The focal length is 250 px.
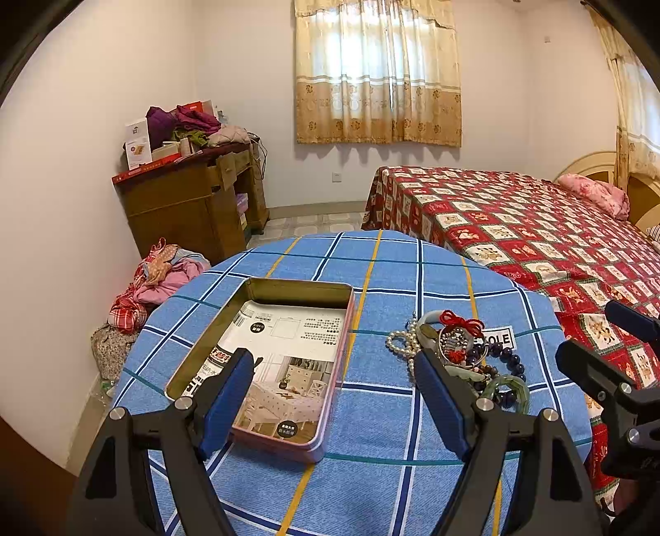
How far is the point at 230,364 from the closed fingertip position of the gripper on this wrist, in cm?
5.5

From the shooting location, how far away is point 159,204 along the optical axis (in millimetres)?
1015

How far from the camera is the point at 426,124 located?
1.77 meters

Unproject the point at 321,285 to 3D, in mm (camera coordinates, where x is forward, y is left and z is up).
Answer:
(312, 14, -2)

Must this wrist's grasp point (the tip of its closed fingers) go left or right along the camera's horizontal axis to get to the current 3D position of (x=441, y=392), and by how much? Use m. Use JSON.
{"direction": "right", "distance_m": 0.040}

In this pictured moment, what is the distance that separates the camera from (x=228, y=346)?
281 millimetres

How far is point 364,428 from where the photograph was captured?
199 mm

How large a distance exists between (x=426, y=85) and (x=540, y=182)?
122.6 centimetres

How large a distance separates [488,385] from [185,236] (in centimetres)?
134.6

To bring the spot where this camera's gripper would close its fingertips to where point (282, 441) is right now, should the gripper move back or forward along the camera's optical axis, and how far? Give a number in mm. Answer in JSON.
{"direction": "forward", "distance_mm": 19}

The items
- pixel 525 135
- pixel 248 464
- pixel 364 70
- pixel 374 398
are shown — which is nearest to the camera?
pixel 248 464

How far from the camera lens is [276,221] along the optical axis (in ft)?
7.40

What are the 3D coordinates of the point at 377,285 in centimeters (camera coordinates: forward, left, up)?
(36.5, -6.4, -0.2)

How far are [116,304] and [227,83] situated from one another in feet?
6.23

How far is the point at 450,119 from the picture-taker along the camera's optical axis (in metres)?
1.73

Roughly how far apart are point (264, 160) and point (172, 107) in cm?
96.1

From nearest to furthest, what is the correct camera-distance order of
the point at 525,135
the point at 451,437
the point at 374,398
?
the point at 451,437
the point at 374,398
the point at 525,135

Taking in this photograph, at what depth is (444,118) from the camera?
173.4cm

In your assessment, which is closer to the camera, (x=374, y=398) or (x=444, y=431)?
(x=444, y=431)

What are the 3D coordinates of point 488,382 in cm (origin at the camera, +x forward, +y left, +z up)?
(20.9, -15.8, -9.9)

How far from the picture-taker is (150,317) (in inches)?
12.51

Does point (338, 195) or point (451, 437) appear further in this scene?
point (338, 195)

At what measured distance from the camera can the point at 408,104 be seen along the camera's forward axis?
5.419ft

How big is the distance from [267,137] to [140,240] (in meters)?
1.37

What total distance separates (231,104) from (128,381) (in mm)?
2254

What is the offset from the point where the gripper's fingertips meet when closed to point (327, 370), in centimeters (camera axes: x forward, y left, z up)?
(12.5, 0.5, -5.5)

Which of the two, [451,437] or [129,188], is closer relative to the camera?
[451,437]
